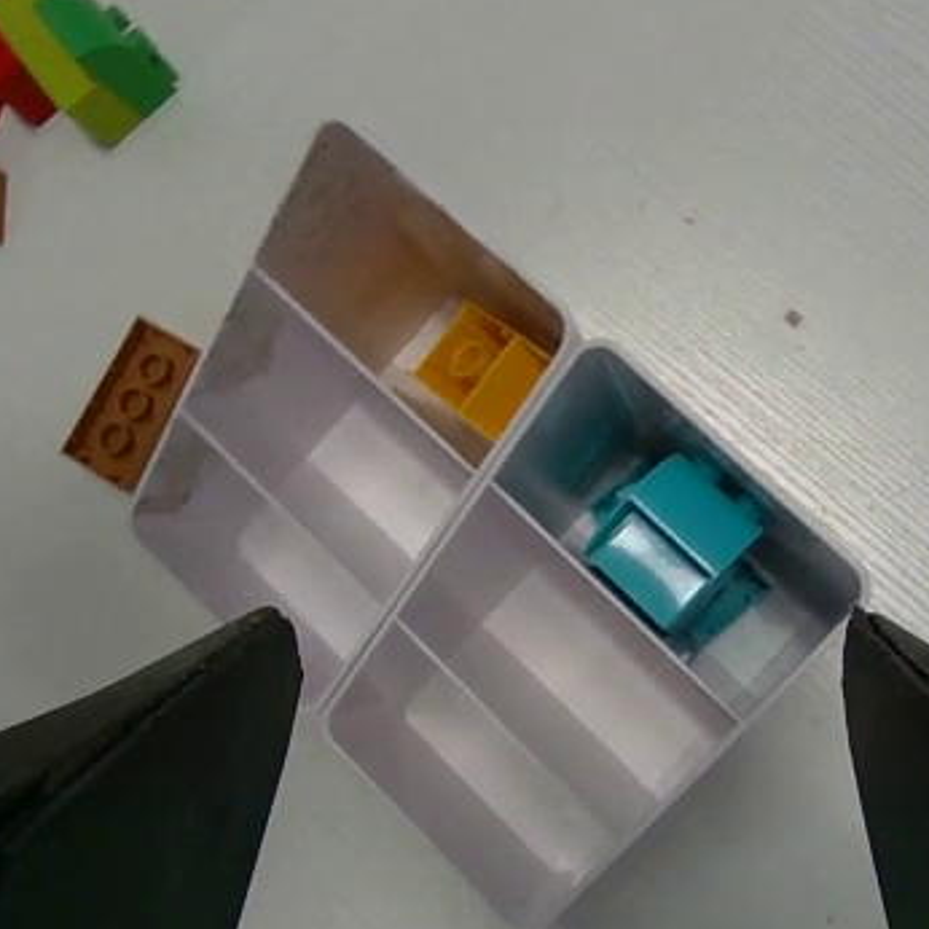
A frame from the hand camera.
Input: What's the approach distance from the fingertips to the green-yellow lego seen at [95, 108]? Give it in centimetres. Just the number.
Output: 31.3
Input: sideways offset the green-yellow lego seen at [95, 108] vs gripper
Give it in centimetres. Just the number. Count right as positive.
Output: -20.6
